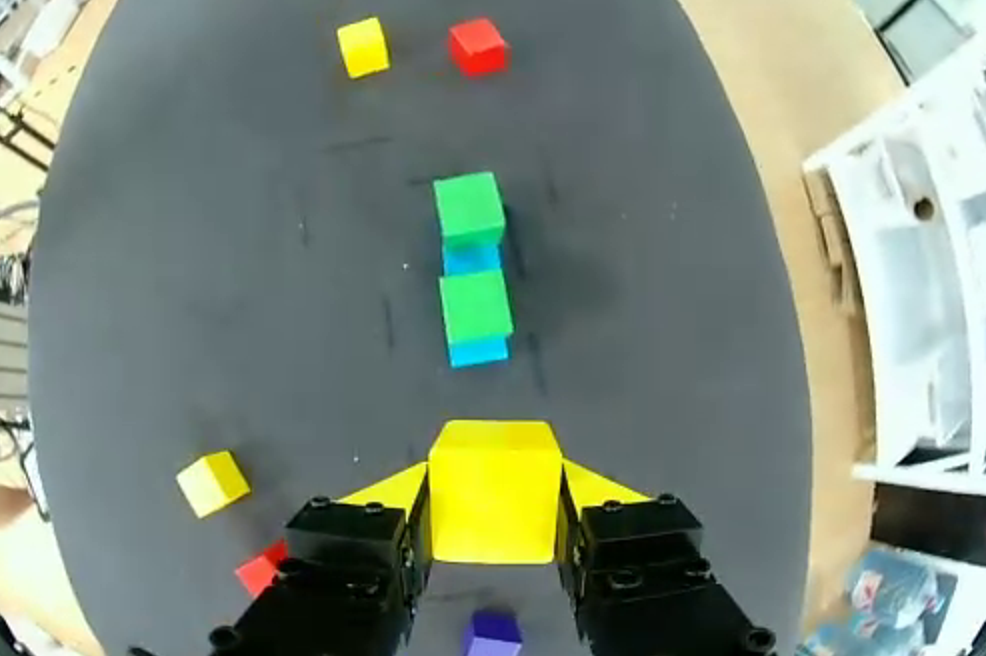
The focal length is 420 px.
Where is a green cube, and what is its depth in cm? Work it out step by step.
Location: (477, 299)
Endpoints: (442, 311), (506, 302)
Size in pixels = sqrt((506 - 442)^2 + (311 - 302)^2) = 65 px
Actual size ≈ 2.9 cm
Depth = focal length * actual size / size in pixels = 420 * 2.9 / 65 = 18.7 cm
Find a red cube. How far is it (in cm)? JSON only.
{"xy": [481, 53], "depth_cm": 25.1}
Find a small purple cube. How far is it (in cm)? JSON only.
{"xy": [493, 639], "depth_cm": 19.5}
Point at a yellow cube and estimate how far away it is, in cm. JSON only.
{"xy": [365, 53], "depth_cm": 24.5}
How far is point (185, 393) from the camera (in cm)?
21.9
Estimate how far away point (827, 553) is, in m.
0.999
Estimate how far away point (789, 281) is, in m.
0.285
